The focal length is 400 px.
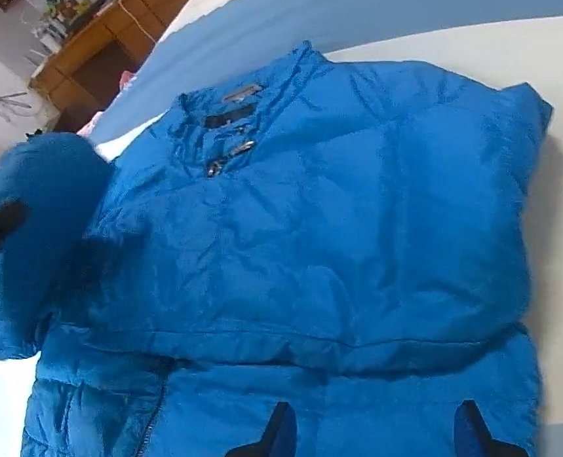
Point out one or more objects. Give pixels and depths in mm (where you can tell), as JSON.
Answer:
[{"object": "bright blue padded jacket", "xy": [323, 228], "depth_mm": 239}, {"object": "raised sleeve", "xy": [41, 176]}]

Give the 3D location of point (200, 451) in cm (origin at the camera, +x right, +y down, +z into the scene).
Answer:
(-5.5, 12.8, 21.2)

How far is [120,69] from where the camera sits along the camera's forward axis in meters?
2.26

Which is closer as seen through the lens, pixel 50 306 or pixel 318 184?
pixel 318 184

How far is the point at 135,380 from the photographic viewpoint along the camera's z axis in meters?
0.27

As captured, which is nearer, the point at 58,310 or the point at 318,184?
the point at 318,184

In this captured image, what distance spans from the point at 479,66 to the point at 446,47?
0.04 m

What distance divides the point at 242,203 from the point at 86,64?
2.55 meters

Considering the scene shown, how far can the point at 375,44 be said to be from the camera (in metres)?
0.34

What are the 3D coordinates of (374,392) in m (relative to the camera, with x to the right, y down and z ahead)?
(0.044, 0.080, 0.181)

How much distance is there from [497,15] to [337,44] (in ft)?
0.50

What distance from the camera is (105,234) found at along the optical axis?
1.153 ft

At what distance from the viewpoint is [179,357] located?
0.25 m

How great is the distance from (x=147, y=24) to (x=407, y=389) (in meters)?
2.38

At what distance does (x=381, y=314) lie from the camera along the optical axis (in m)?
0.20

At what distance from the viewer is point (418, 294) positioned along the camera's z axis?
0.19 meters

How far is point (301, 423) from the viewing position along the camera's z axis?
0.19 meters

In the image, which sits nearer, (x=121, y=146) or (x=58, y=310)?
(x=58, y=310)
